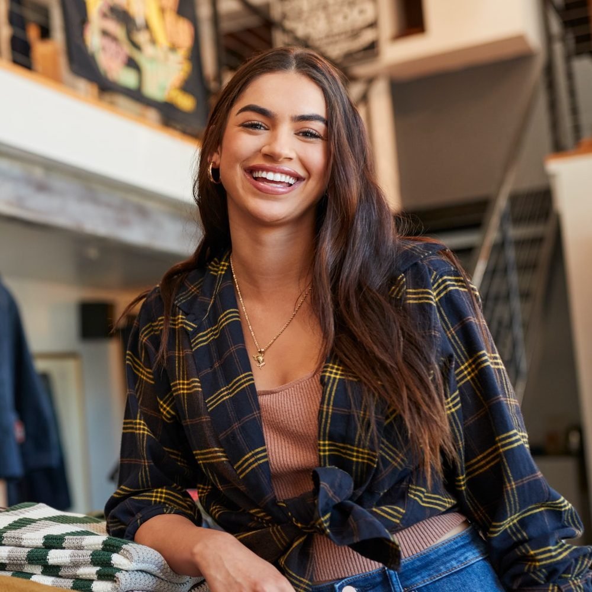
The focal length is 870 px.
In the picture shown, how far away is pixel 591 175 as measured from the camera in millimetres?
5777

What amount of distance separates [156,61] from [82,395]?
3.95 meters

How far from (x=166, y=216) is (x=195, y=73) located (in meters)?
0.87

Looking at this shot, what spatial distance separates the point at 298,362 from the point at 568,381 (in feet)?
21.8

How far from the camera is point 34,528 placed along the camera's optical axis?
1.25 metres

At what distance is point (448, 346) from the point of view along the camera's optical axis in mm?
1262

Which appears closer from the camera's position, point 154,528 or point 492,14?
point 154,528

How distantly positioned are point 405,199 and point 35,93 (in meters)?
4.90

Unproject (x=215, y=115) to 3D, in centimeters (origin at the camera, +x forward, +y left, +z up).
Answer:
(150, 14, 31)

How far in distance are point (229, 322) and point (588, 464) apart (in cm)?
484

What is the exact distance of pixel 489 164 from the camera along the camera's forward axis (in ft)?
26.5

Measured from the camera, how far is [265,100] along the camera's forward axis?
1376 millimetres

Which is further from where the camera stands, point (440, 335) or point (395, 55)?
point (395, 55)

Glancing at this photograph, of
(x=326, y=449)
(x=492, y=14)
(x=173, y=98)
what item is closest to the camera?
(x=326, y=449)

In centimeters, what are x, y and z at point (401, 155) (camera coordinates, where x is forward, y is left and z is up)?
(843, -101, 135)

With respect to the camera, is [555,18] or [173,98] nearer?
[173,98]

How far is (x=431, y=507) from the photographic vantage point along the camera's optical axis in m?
1.23

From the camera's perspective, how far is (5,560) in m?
1.22

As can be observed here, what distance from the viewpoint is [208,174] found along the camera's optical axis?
150cm

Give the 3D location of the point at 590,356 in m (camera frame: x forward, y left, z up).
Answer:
(5.60, -1.89, -0.39)

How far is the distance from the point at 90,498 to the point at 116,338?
1525 mm

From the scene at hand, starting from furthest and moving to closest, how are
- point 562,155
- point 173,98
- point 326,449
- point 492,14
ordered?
point 492,14
point 562,155
point 173,98
point 326,449

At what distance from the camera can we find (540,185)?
7676mm
